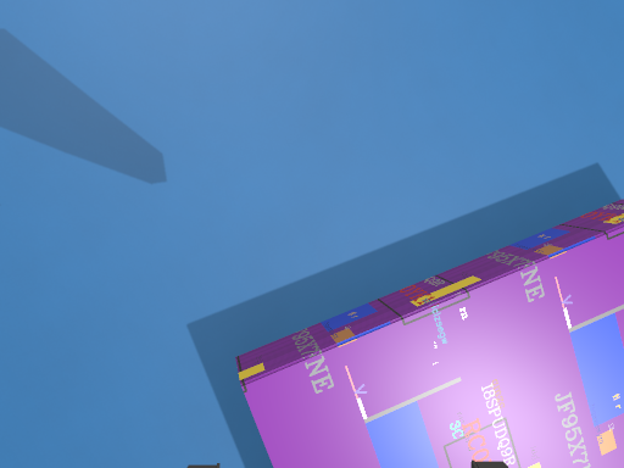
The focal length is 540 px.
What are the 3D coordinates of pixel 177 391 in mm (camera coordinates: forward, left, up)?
(247, 62, -72)

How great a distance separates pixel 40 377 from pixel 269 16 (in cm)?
18.6

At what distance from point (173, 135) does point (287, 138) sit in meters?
0.049

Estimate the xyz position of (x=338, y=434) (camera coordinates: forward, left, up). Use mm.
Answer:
(231, -11, -86)

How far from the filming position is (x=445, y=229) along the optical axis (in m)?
0.264

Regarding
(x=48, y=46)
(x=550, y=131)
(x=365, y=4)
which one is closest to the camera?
(x=48, y=46)

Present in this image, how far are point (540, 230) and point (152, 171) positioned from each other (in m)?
0.192

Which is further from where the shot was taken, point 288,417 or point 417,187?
point 417,187

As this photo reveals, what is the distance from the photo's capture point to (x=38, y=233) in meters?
0.227

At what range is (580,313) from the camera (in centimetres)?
24.8

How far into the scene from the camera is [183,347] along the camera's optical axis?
0.805 ft

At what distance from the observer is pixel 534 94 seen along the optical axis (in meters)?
0.265

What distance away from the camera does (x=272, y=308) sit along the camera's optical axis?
0.252 m

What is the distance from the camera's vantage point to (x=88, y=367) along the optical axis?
0.238 m

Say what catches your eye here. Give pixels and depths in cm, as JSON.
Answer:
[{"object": "book", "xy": [462, 365], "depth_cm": 23.9}]

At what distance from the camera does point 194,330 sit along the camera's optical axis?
0.245 metres

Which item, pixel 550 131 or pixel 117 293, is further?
pixel 550 131

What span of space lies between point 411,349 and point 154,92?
6.12 inches
